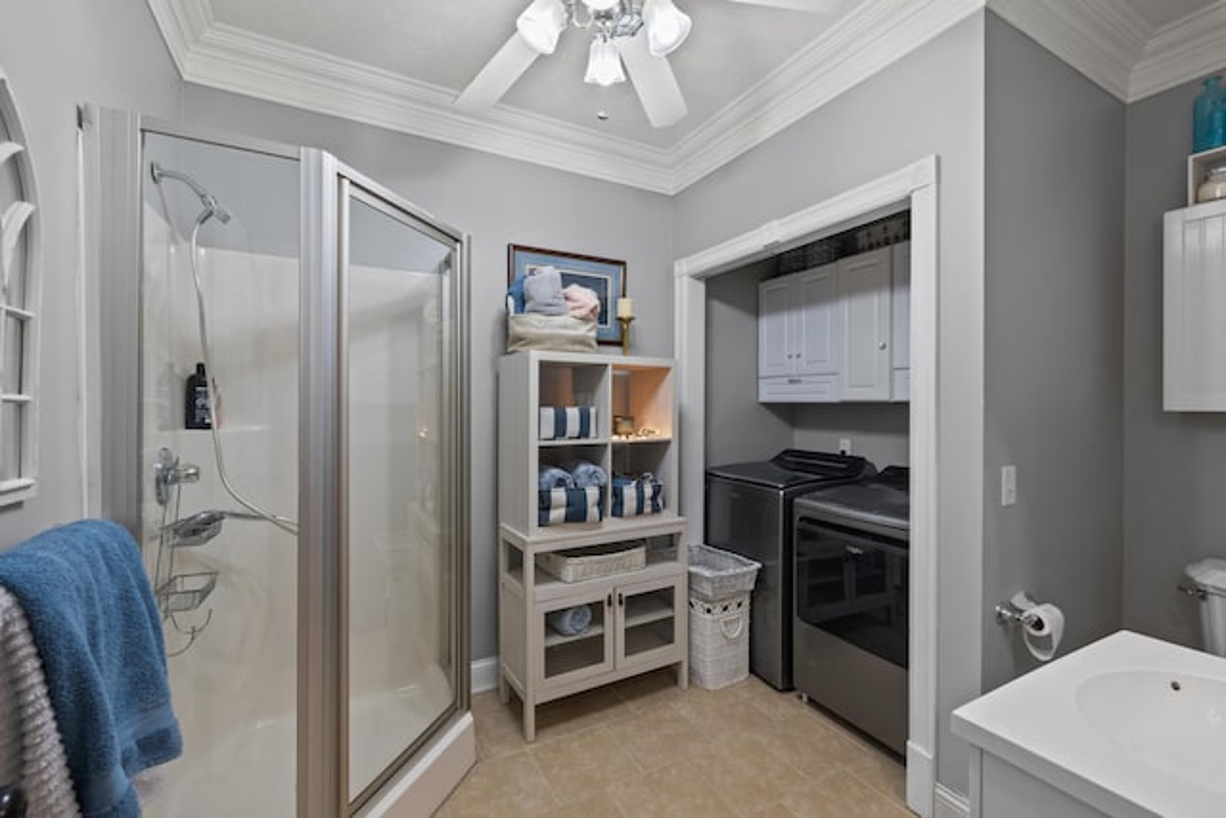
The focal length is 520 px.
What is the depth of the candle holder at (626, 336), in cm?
255.6
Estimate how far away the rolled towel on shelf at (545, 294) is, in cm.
223.8
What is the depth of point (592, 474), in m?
2.232
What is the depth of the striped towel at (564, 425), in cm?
218.0
